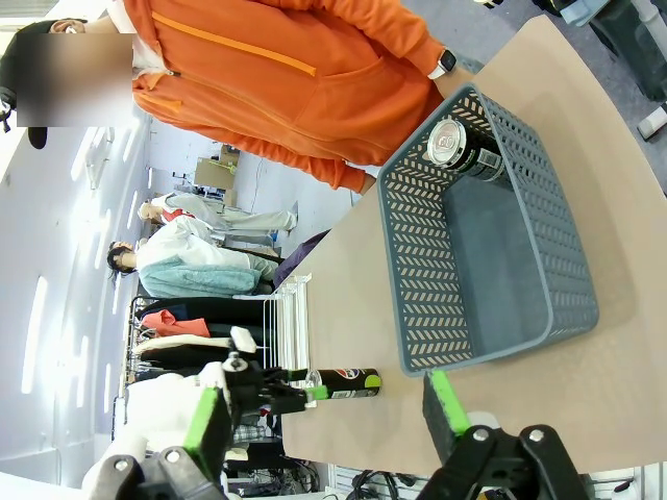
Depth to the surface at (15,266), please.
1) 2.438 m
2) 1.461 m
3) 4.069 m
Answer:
1
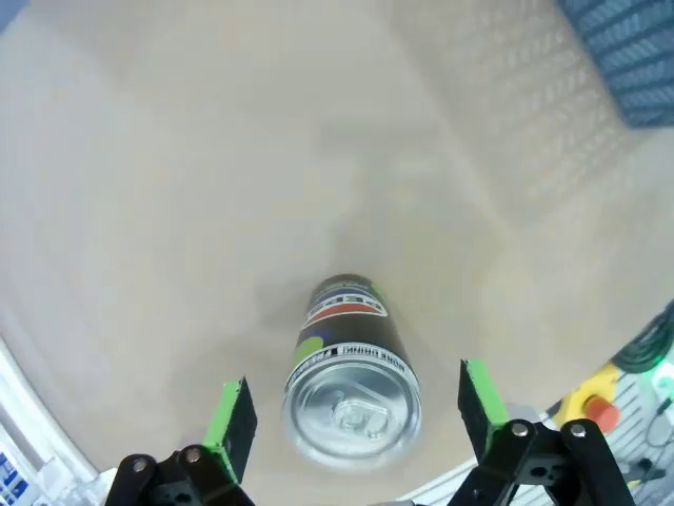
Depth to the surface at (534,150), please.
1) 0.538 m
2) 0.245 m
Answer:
2
